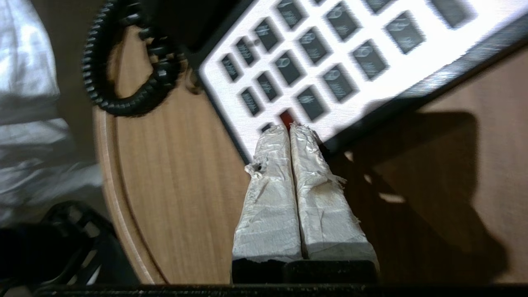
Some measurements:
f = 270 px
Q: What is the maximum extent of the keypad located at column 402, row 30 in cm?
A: 1.3 cm
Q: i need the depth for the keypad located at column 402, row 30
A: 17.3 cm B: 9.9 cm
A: B
